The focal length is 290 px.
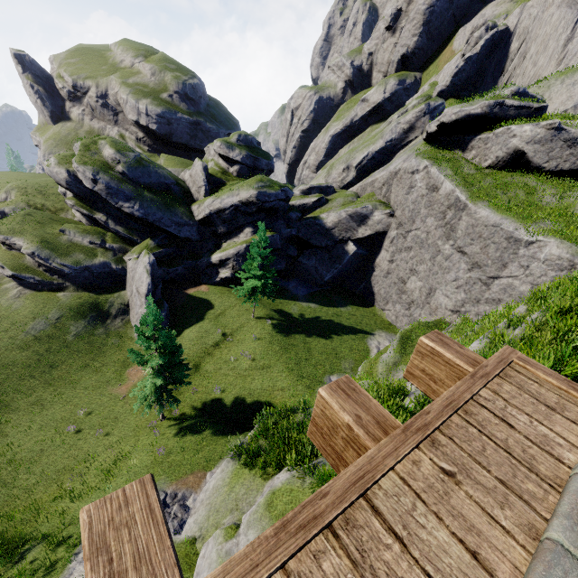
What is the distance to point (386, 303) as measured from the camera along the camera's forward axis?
35906 millimetres

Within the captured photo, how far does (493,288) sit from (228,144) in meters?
35.1

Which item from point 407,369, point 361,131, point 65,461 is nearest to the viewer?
point 407,369

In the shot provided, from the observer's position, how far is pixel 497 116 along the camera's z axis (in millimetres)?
27266

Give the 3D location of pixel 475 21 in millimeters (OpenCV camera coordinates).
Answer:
(34262, -49195, 53094)

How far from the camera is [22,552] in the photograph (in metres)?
14.2

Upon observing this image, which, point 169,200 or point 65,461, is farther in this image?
point 169,200

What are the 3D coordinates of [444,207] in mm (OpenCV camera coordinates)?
(14546, -7632, 26984)

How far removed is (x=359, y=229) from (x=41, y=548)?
36.3 metres

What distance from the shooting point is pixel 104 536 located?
3.74 feet

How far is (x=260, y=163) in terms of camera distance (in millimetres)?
41000

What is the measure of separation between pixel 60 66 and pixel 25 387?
64003 mm

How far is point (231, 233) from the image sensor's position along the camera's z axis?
35312 millimetres

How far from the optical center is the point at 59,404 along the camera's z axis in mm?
24516

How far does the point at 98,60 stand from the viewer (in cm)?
5700

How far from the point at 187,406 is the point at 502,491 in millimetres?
26010

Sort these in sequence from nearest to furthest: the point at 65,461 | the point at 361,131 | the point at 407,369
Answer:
the point at 407,369
the point at 65,461
the point at 361,131

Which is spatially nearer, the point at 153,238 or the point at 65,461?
the point at 65,461

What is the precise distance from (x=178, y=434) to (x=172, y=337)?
682cm

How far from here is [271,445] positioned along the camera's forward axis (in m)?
11.8

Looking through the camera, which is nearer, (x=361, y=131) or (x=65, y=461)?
(x=65, y=461)

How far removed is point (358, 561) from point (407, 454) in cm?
58

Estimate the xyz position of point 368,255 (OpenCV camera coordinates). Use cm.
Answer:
(1059, -454, 3872)
